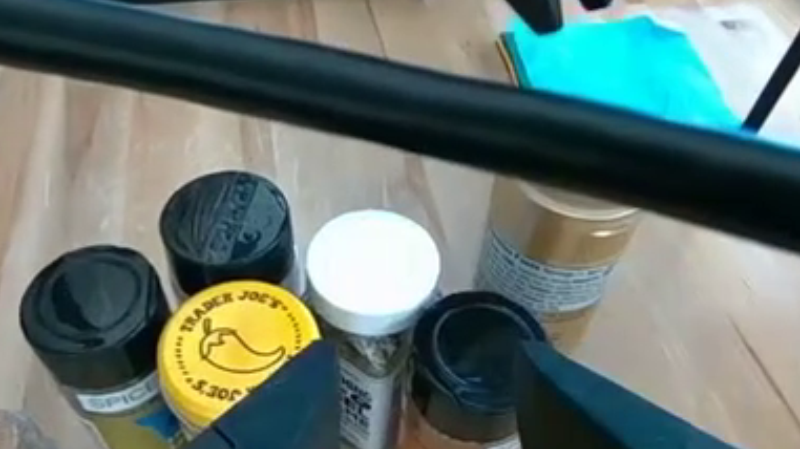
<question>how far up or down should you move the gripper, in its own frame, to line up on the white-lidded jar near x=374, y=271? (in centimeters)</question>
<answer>Down: 2.8cm</answer>
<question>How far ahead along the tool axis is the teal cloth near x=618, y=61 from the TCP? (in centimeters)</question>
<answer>38.2cm</answer>
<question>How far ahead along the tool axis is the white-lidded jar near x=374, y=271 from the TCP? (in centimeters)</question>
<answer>11.1cm</answer>
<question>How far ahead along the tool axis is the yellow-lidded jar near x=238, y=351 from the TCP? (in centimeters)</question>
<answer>8.2cm</answer>
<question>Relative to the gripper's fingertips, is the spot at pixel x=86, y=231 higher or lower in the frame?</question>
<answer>Higher</answer>
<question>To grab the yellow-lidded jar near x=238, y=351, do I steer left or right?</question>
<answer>Left</answer>
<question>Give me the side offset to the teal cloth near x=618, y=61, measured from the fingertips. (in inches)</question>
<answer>Right: 6.2in</answer>
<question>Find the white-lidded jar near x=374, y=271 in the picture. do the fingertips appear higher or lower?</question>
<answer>Lower</answer>
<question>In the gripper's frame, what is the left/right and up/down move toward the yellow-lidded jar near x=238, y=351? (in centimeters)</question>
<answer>Left: 4.9cm / down: 4.2cm</answer>
